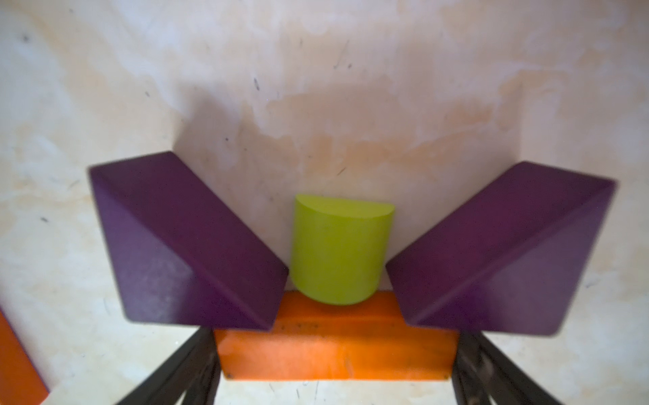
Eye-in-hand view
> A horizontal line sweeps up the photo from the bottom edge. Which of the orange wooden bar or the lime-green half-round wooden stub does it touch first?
The orange wooden bar
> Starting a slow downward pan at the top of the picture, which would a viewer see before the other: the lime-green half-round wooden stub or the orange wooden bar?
The lime-green half-round wooden stub
